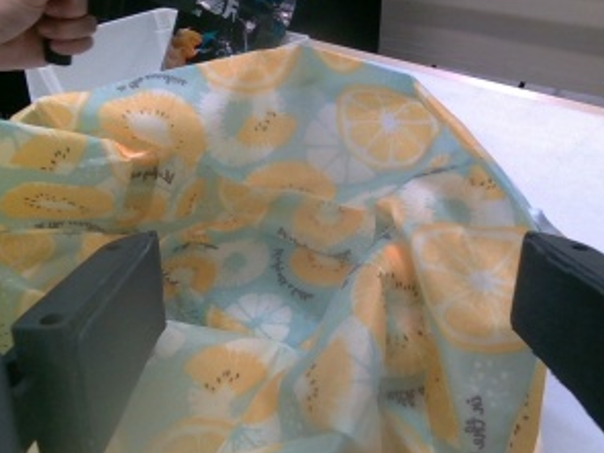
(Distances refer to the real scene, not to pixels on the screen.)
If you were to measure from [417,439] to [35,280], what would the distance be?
153 millimetres

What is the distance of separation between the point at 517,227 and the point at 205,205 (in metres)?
0.14

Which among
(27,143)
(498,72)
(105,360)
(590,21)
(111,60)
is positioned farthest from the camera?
(498,72)

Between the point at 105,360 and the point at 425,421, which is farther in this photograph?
the point at 425,421

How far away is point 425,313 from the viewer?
143 mm

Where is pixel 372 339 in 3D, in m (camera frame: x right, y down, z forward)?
(0.020, 0.033, 0.129)

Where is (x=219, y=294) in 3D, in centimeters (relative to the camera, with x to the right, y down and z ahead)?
(-4.3, 3.5, 22.8)

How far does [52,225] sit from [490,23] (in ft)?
5.15

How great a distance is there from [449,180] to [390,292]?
0.177 feet

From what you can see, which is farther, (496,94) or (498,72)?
(498,72)

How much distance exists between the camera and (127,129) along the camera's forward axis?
19.3cm

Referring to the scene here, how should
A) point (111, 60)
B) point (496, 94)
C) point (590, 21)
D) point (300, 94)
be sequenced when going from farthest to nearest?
point (590, 21)
point (111, 60)
point (496, 94)
point (300, 94)

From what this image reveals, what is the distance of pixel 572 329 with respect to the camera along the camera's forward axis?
8.1 centimetres

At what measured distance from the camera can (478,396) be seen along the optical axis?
12.8 centimetres

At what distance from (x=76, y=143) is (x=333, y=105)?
111mm

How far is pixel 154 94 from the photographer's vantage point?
199 mm

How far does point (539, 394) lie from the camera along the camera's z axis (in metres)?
0.12

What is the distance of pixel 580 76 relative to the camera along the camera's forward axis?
1333 mm

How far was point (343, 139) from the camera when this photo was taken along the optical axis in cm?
20.9

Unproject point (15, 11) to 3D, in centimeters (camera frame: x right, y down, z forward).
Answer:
(-22.9, -17.2, 34.8)

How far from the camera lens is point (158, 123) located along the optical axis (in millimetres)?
196

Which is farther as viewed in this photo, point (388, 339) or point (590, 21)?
point (590, 21)

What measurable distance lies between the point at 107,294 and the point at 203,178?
0.14m
